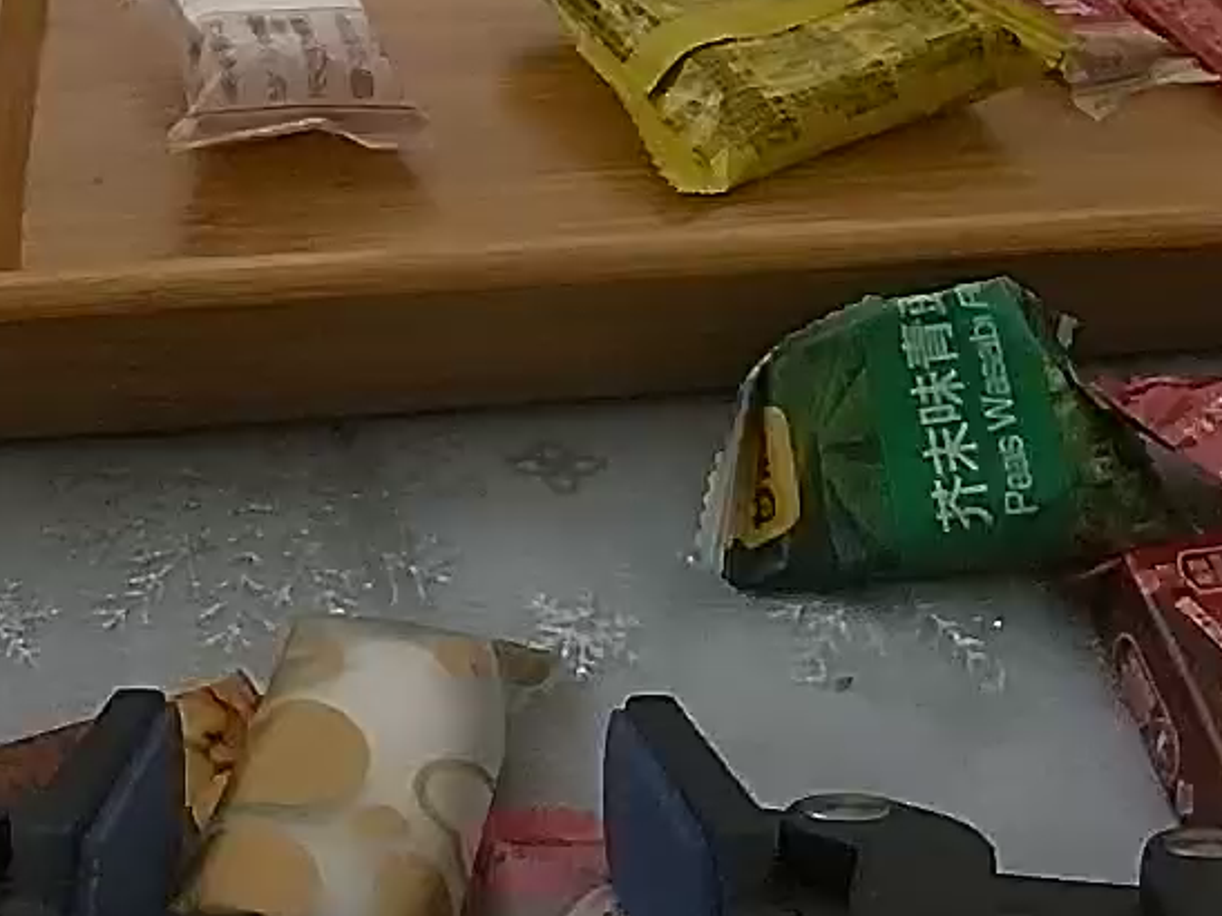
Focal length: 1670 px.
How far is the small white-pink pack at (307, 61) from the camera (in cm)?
28.1
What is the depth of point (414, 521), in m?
0.221
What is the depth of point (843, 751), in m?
0.188
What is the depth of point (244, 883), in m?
0.144
